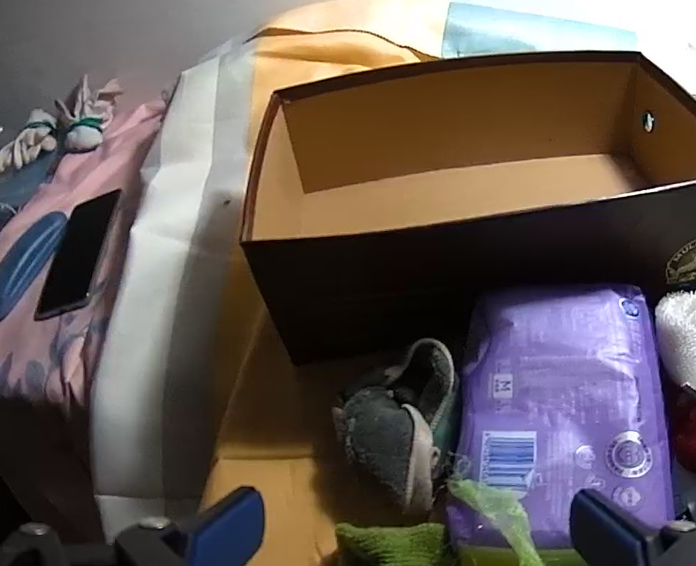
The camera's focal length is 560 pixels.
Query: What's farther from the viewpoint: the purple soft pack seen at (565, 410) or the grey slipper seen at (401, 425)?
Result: The grey slipper.
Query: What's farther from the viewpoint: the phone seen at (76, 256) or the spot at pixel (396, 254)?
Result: The phone seen at (76, 256).
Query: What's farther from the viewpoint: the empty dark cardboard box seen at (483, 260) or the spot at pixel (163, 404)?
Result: The spot at pixel (163, 404).
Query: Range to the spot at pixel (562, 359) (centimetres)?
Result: About 25.8 centimetres.
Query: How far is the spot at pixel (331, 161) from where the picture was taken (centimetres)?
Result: About 49.4 centimetres.
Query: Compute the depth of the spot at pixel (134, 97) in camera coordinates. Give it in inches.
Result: About 30.3 inches.
